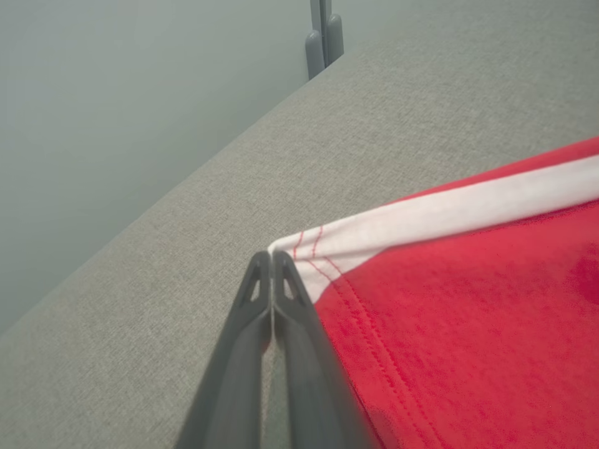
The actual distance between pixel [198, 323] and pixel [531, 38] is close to 36.9 cm.
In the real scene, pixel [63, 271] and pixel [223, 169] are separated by 37.1 cm, point to point.
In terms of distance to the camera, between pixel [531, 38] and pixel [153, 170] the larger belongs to pixel [153, 170].
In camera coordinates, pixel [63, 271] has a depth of 44.1 cm.
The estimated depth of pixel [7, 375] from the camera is 17.2 cm.
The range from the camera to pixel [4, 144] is 31.2 cm.
